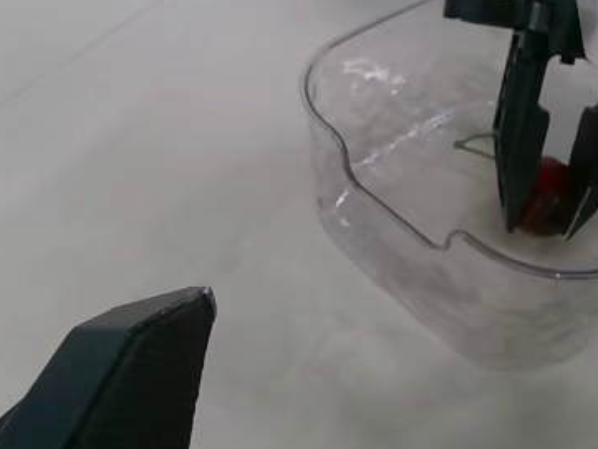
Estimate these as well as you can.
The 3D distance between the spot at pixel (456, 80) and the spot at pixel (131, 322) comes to 300 mm.
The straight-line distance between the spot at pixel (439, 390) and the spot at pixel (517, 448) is 36 mm.
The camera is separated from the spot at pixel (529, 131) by 249 mm.
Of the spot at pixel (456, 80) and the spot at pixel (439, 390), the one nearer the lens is the spot at pixel (439, 390).
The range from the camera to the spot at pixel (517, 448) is 227 mm.
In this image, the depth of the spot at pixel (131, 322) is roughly 80 mm.
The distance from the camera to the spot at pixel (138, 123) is 356 mm.
